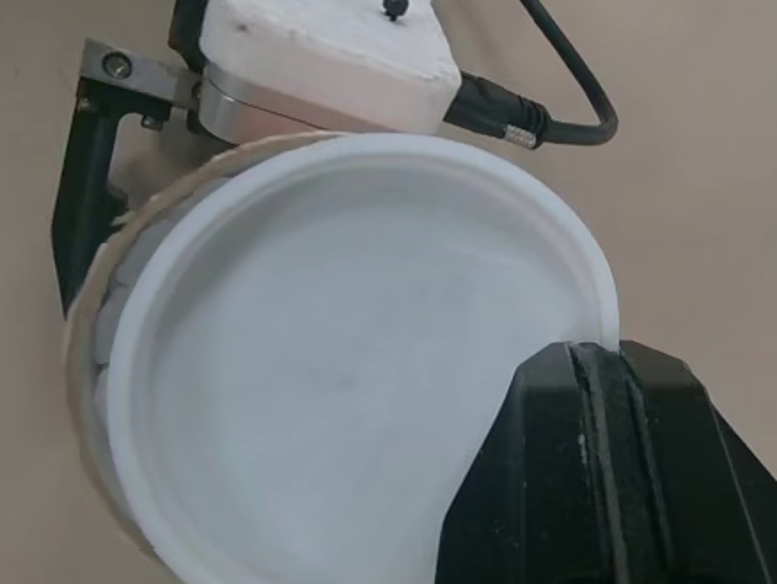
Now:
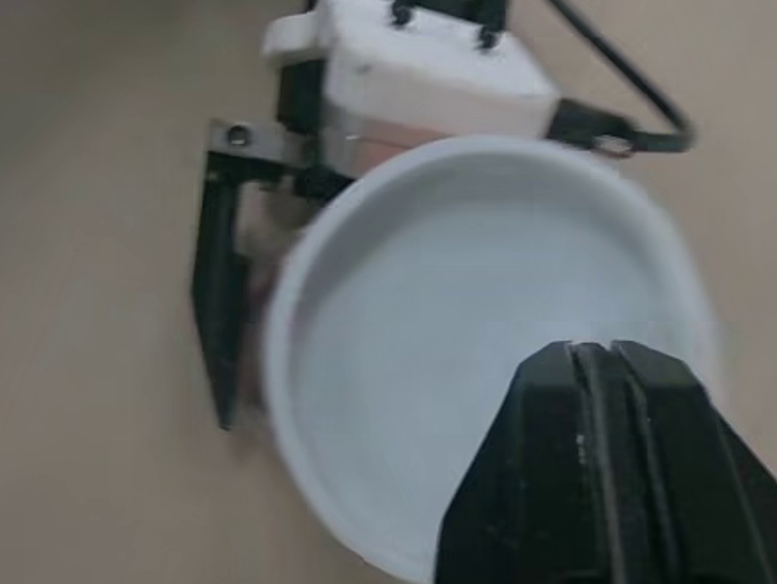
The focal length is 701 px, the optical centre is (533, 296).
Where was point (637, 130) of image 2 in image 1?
[550, 119]
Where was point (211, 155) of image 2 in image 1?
[84, 80]
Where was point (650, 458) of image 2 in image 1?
on the gripper
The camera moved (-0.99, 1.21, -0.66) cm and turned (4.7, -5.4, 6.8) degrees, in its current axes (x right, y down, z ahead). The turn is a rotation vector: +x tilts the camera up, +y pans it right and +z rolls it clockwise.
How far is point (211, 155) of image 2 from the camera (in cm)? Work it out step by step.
Same point in image 1: (84, 80)
Lens distortion: small
Corrected for the turn = (84, 80) rotated by (-4.7, 5.4, -6.8) degrees = (162, 198)
Shift in x = 162 − 211 = -49 px
Pixels from centre = 162 − 533 = -371 px
Depth = (focal length × move right − pixels from centre × move ahead) ÷ shift = (701 × (-0.99) − (-371) × (-0.66)) ÷ (-49) = (-693.99 − 244.86) ÷ (-49) = -938.85 ÷ (-49) = 19.2 cm
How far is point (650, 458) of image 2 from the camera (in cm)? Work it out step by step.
Same point in image 1: it moves with the camera, so can't triangulate
Depth ≈ 6.6 cm
